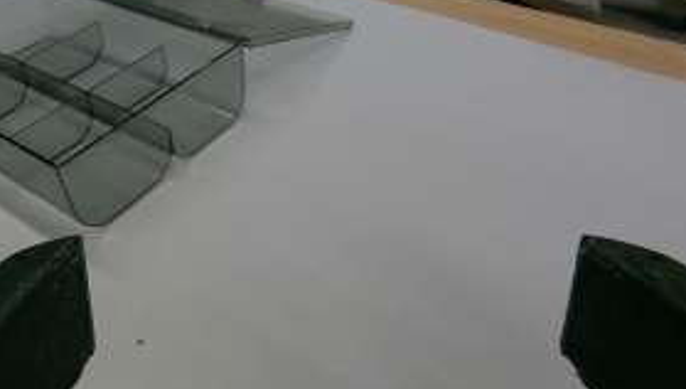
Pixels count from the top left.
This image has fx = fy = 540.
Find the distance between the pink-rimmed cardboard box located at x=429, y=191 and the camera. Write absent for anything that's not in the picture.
absent

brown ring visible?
nope

Give a pixel on the box, and its distance along the optical axis in centimetres. Write absent for anything that's not in the picture.
x=55, y=87, 28.8 centimeters

